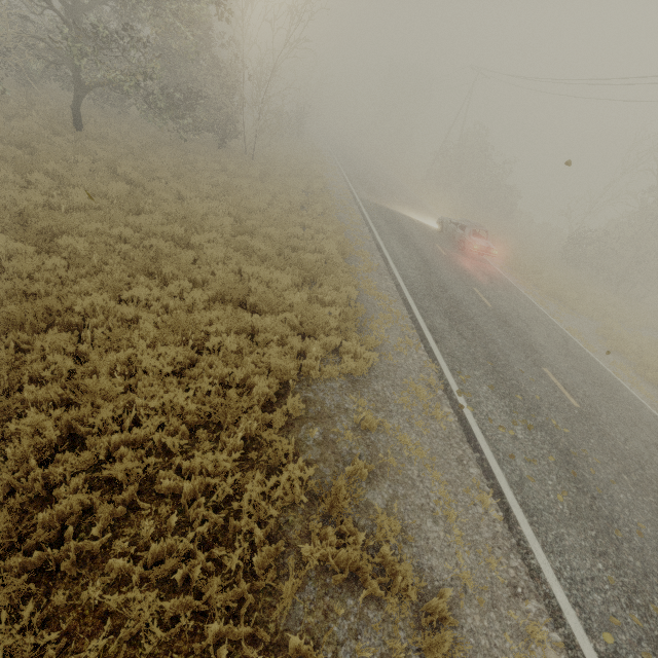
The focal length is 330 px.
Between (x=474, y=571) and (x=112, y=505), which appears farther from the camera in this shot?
(x=474, y=571)

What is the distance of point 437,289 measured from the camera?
41.2ft

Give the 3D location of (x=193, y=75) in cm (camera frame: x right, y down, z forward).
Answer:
(-769, -1442, 1872)

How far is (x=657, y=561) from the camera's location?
17.9 feet

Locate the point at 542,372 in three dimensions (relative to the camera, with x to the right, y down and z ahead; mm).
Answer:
(6206, 1271, 9570)

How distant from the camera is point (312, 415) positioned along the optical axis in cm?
614

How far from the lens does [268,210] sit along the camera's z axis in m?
14.4

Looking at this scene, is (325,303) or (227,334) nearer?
(227,334)

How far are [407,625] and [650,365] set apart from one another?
553 inches

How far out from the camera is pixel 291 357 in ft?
22.0

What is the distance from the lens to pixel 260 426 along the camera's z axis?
5684 mm

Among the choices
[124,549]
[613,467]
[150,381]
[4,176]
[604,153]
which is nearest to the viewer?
[124,549]

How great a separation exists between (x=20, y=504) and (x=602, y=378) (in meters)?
14.2

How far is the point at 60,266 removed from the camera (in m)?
7.11

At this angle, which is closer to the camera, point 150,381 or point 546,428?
point 150,381

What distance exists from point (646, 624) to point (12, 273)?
39.1 ft

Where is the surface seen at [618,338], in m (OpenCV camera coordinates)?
(12.95, 0.44, 14.72)

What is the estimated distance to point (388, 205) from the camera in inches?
886

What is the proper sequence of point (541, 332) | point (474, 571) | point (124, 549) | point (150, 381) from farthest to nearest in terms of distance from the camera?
1. point (541, 332)
2. point (150, 381)
3. point (474, 571)
4. point (124, 549)

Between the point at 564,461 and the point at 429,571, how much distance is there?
4.22 meters

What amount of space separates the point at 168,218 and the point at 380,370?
8.65m

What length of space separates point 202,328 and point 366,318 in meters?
4.52
